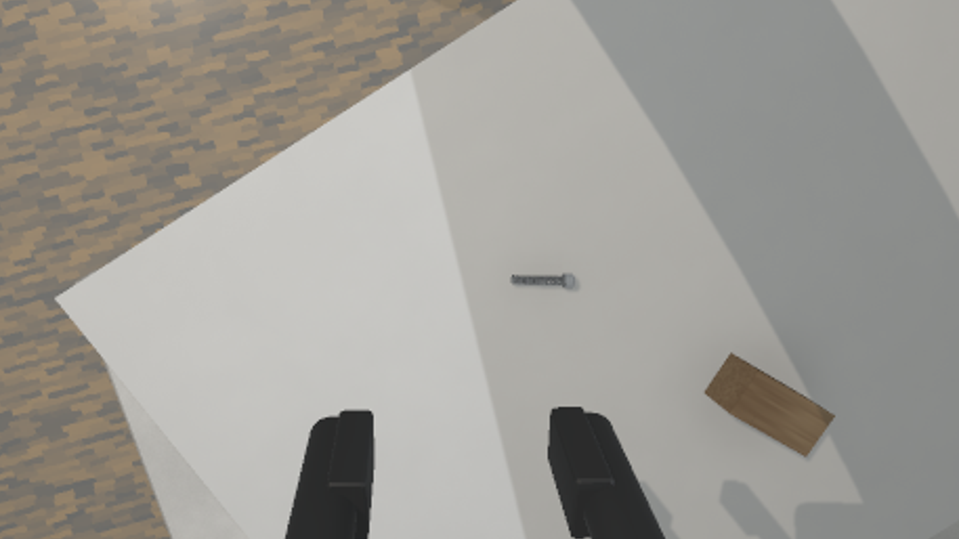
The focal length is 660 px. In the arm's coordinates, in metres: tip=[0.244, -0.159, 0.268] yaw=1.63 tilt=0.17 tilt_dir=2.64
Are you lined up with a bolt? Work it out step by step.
Bolt: pixel (546, 279)
Going straight down, the gripper lands at: (396, 238)
Error right in the picture ≈ 0.077 m
Error up in the picture ≈ -0.023 m
Picture right, in the arm's axes = (cos(yaw), sin(yaw)) = (cos(1.63), sin(1.63)) = (-0.059, 0.998)
Picture up, in the arm's axes = (-sin(yaw), cos(yaw)) = (-0.998, -0.059)
Move = error right × picture right + error up × picture up = 0.077 × (-0.059, 0.998) + (-0.023) × (-0.998, -0.059) = (0.018, 0.078) m
Goal = tip + move = (0.244, -0.159) + (0.018, 0.078) = (0.262, -0.081) m
Distance to move = √(0.018² + 0.078²) = 0.080 m
Lined up (within 0.02 m)? 0.080 ≥ 0.02, so no
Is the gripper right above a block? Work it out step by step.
Block: pixel (769, 405)
Going straight down, the gripper lands at: (396, 238)
Error right in the picture ≈ 0.191 m
Error up in the picture ≈ -0.089 m
Picture right, in the arm's axes = (cos(yaw), sin(yaw)) = (cos(1.63), sin(1.63)) = (-0.059, 0.998)
Picture up, in the arm's axes = (-sin(yaw), cos(yaw)) = (-0.998, -0.059)
Move = error right × picture right + error up × picture up = 0.191 × (-0.059, 0.998) + (-0.089) × (-0.998, -0.059) = (0.078, 0.196) m
Goal = tip + move = (0.244, -0.159) + (0.078, 0.196) = (0.322, 0.037) m
Distance to move = √(0.078² + 0.196²) = 0.211 m
Lined up (within 0.02 m)? 0.211 ≥ 0.02, so no
